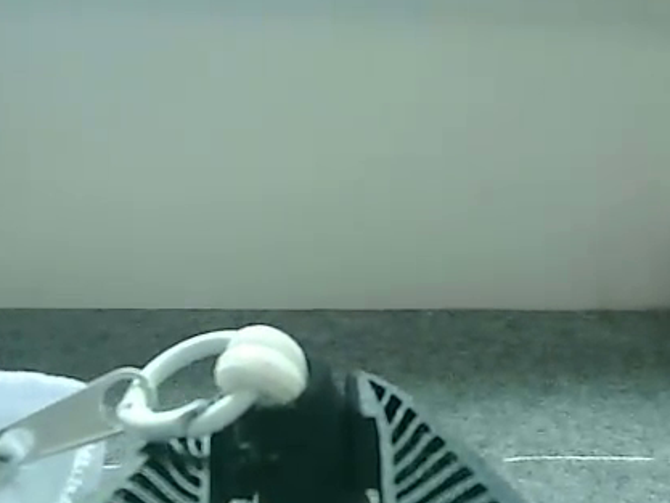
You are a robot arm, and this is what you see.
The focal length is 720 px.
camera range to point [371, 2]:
0.60 m
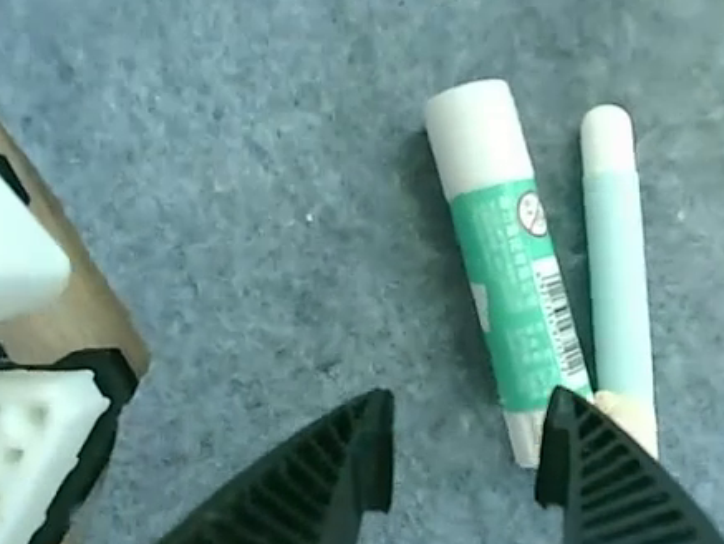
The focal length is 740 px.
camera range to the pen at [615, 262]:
0.15 m
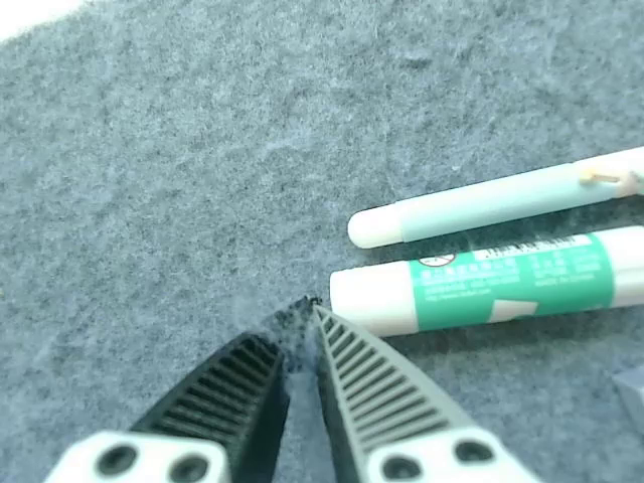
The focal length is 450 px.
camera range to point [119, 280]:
0.15 m
